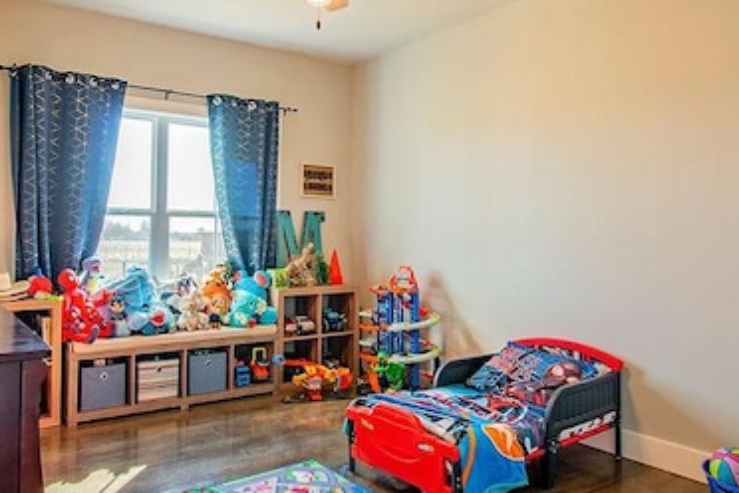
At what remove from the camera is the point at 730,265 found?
299 centimetres

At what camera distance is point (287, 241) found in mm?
4919

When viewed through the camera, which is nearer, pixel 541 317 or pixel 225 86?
pixel 541 317

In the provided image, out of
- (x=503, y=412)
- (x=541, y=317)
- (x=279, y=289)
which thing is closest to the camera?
(x=503, y=412)

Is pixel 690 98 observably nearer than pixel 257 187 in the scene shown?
Yes

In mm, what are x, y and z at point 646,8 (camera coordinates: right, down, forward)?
(1456, -1258, 3267)

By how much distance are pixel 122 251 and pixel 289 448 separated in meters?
1.97

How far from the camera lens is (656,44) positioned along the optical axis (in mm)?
3233

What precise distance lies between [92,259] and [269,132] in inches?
65.9

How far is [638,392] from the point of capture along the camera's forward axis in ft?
11.0

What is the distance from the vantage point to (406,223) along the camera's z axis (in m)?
4.78

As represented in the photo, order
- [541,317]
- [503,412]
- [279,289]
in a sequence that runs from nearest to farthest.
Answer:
[503,412]
[541,317]
[279,289]

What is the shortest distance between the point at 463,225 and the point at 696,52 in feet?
5.70

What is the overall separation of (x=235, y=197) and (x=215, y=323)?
3.19 feet

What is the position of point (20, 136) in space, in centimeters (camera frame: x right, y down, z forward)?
(-222, -70, 367)

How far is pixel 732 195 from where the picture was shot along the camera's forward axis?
298 cm

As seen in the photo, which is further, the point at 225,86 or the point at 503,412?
the point at 225,86

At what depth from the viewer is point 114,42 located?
408 cm

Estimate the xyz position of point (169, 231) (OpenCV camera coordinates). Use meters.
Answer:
(-1.54, -0.11, 4.52)

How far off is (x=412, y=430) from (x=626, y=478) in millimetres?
1181

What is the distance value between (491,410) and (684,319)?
1074 mm

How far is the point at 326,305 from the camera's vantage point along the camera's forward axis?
509cm

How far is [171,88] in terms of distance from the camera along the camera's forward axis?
4.34 meters
